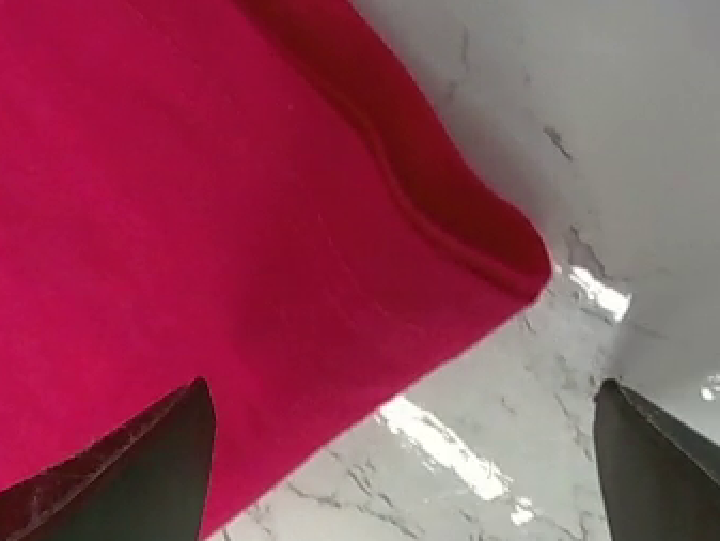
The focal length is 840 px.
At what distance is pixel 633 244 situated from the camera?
0.14 meters

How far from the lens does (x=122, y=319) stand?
18.3cm

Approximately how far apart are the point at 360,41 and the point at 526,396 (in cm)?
7.2

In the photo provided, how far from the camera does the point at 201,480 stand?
14.1cm

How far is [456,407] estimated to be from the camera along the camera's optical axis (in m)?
0.17

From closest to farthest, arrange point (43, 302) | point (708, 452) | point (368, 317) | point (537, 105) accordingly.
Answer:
point (708, 452) < point (537, 105) < point (368, 317) < point (43, 302)

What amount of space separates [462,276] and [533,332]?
0.02m

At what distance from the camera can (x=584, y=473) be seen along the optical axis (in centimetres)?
16.2

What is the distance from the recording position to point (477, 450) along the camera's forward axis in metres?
0.17

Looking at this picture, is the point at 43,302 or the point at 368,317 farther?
the point at 43,302

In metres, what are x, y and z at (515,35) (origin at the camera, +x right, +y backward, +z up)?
(0.024, -0.126, 0.036)

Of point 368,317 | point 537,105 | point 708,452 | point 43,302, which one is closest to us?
point 708,452

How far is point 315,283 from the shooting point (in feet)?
0.52

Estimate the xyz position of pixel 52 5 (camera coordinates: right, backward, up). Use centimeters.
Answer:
(-5.4, -15.1, 4.7)

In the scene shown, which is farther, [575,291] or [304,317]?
[304,317]

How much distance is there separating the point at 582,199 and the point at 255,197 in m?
0.06

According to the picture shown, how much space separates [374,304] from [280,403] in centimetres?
3.6

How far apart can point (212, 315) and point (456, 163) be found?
0.207 ft

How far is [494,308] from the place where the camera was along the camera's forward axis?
0.15 meters

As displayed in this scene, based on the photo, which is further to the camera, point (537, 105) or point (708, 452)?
point (537, 105)

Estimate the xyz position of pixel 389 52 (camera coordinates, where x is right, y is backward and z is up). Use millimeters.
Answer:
(5, -135, 35)

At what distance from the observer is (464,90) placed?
0.437 ft

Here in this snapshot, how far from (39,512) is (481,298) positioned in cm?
8.2
